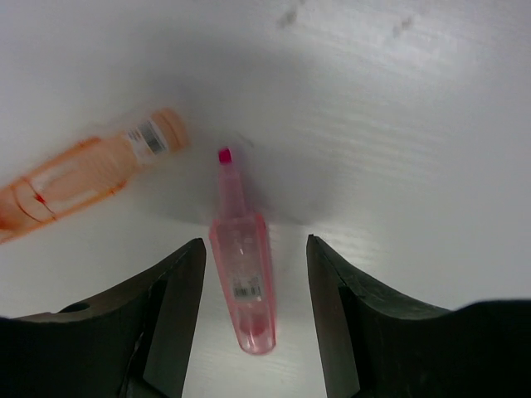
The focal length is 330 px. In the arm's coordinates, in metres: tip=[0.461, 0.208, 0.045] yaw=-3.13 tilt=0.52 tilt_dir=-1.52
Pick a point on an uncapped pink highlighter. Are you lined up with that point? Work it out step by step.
Uncapped pink highlighter: pixel (245, 290)
Where the gripper would land: (255, 243)
Offset right in the image ≈ -0.005 m
Offset up in the image ≈ -0.028 m
Image right, in the arm's axes = (cos(yaw), sin(yaw)) = (cos(-3.13), sin(-3.13)) = (-1.000, -0.012)
Image up, in the arm's axes = (-sin(yaw), cos(yaw)) = (0.012, -1.000)
Move = offset right * image right + offset up * image up = -0.005 * (-1.000, -0.012) + (-0.028) * (0.012, -1.000) = (0.005, 0.028) m
Target = tip + move = (0.461, 0.208) + (0.005, 0.028) = (0.466, 0.236) m
Distance to move = sqrt(0.005^2 + 0.028^2) = 0.028 m
Lined up (within 0.02 m)? 0.028 >= 0.02, so no
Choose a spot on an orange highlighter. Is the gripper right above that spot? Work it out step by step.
Orange highlighter: pixel (84, 177)
Where the gripper would land: (255, 243)
Offset right in the image ≈ -0.073 m
Offset up in the image ≈ 0.032 m
Image right, in the arm's axes = (cos(yaw), sin(yaw)) = (cos(-3.13), sin(-3.13)) = (-1.000, -0.012)
Image up, in the arm's axes = (-sin(yaw), cos(yaw)) = (0.012, -1.000)
Move = offset right * image right + offset up * image up = -0.073 * (-1.000, -0.012) + 0.032 * (0.012, -1.000) = (0.073, -0.031) m
Target = tip + move = (0.461, 0.208) + (0.073, -0.031) = (0.534, 0.177) m
Distance to move = sqrt(0.073^2 + (-0.031)^2) = 0.079 m
Lined up (within 0.02 m)? 0.079 >= 0.02, so no
